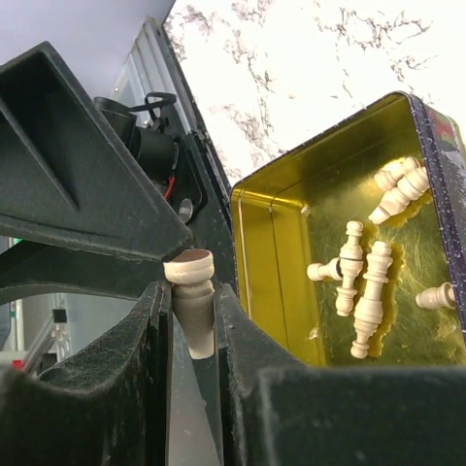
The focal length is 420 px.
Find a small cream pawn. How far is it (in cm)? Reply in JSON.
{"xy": [369, 306], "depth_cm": 28.4}
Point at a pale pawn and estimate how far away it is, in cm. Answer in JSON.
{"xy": [412, 186], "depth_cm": 26.9}
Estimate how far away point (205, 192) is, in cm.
49.4
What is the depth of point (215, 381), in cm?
43.7
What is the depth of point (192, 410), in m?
0.46
